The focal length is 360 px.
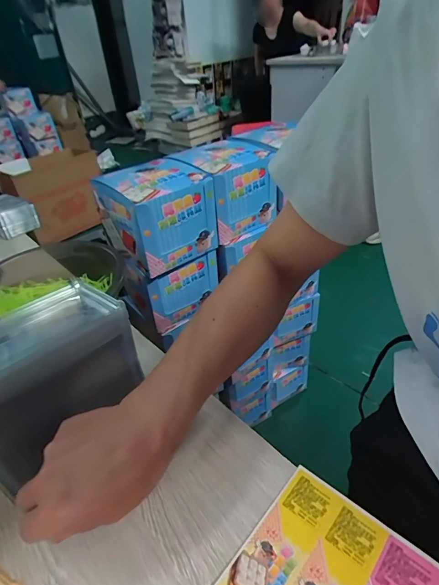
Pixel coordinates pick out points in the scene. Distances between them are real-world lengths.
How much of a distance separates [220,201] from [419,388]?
42.1 cm

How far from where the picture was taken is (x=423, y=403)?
336 millimetres

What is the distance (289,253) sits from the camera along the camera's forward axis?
35.8 cm

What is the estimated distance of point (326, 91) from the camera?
0.275 metres

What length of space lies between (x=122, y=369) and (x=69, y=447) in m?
0.083

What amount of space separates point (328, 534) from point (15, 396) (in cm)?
26.5

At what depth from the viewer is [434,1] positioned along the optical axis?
0.191m

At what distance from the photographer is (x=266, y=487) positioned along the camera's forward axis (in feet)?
1.065

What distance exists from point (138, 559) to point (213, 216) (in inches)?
19.25

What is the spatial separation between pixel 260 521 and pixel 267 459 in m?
0.054

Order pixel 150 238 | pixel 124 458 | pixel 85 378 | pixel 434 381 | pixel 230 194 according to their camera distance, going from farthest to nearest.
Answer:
pixel 230 194
pixel 150 238
pixel 434 381
pixel 85 378
pixel 124 458

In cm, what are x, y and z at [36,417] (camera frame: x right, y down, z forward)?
(-14.3, 9.8, 28.2)

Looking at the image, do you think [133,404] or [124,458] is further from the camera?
[133,404]

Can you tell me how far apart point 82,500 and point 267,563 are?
0.495ft

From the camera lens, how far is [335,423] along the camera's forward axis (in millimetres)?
1170

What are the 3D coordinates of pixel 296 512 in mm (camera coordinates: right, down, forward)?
(65, 185, 303)

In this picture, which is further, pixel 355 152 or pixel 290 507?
pixel 290 507

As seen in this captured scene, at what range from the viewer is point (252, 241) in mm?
701

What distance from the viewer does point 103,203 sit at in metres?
0.615

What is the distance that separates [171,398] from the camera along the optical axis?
10.84 inches

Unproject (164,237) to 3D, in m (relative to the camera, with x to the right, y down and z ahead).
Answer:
(-0.088, -0.087, 0.578)

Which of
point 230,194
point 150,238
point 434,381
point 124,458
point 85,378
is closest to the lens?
point 124,458

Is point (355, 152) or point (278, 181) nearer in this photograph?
point (355, 152)
